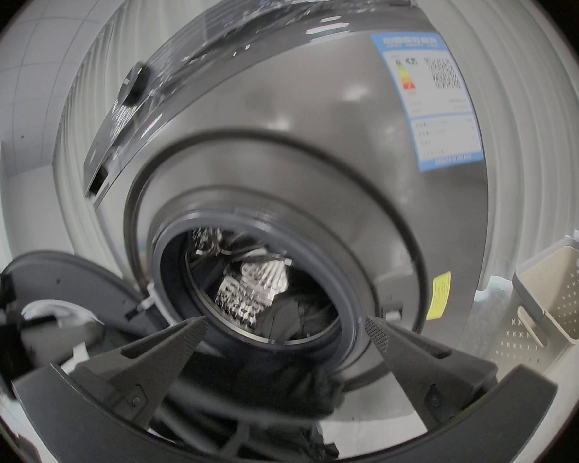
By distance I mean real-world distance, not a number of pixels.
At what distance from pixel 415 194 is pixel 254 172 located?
0.414 feet

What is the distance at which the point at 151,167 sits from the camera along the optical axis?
15.3 centimetres

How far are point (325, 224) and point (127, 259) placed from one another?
35.3cm

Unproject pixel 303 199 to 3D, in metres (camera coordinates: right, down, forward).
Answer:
(0.011, -0.025, 0.135)

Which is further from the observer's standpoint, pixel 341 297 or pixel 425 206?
pixel 341 297

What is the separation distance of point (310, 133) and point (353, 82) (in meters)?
0.049

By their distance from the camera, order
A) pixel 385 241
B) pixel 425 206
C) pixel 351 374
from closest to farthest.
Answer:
pixel 425 206, pixel 385 241, pixel 351 374

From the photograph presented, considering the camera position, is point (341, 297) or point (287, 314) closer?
point (341, 297)

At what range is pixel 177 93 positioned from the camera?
0.110m

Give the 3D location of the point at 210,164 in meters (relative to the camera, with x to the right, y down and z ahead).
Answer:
(-0.073, -0.062, 0.141)

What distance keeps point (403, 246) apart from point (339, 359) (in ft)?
0.573

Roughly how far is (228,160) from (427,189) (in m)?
0.160

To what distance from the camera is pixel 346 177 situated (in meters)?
0.118

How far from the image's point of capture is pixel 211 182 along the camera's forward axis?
0.150 meters

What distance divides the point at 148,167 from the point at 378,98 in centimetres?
23.2

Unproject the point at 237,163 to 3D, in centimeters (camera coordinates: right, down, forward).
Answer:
(-4.4, -5.8, 13.5)

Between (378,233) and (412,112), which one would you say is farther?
(378,233)

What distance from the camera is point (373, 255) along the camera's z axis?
0.450 feet

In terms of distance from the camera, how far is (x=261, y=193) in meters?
0.143

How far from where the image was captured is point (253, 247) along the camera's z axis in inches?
20.36

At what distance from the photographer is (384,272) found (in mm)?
140

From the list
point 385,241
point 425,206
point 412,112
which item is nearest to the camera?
point 412,112

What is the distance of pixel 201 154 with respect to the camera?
0.138 m
